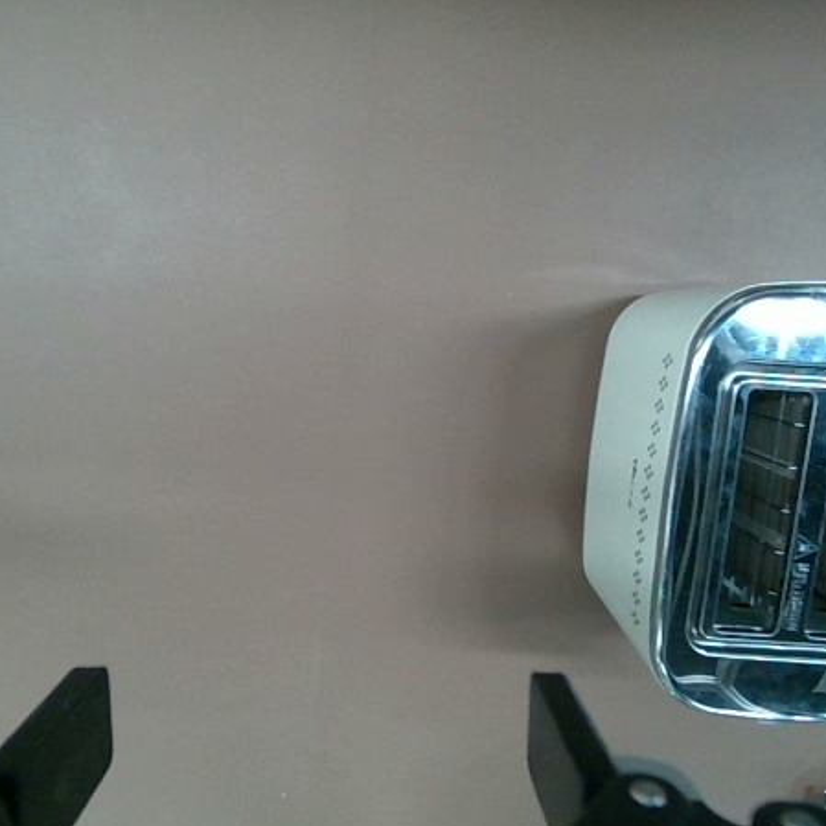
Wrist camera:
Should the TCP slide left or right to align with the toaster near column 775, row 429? right
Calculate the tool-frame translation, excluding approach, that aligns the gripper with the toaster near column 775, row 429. 0.246 m to the right, 0.030 m up
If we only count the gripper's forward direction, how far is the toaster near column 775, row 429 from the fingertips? 0.248 m
